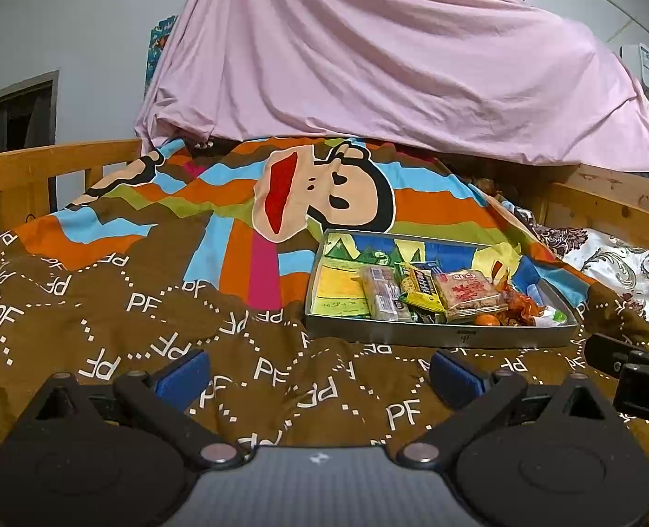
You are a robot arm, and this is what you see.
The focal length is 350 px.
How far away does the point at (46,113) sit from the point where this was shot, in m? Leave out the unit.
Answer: 1.01
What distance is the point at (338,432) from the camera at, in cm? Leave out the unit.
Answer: 21
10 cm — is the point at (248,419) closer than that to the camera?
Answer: Nope.
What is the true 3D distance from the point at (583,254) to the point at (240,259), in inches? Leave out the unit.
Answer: 25
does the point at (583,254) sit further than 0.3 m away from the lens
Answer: Yep.
